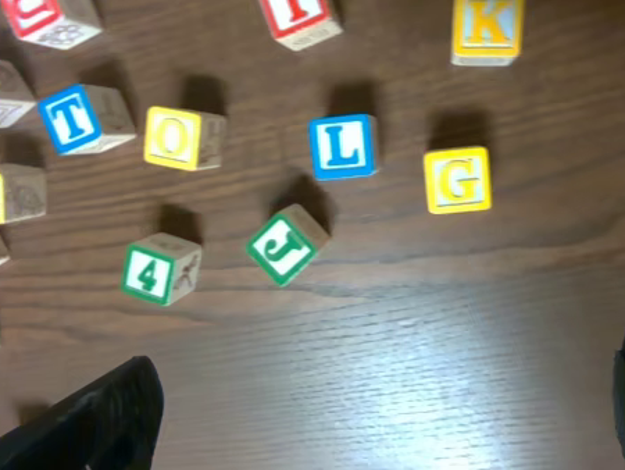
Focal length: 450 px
### If this image were shown on a transparent display and viewed from its back, is the wooden cube located at (x=0, y=191) to the right or left of the yellow block located at (x=457, y=168)?
right

### Could the gripper sweep through the whole left half of the photo and hit the yellow block located at (x=457, y=168)?
no

### Relative to the wooden cube located at (x=0, y=191), is steering to the left a move toward or away from it?
toward

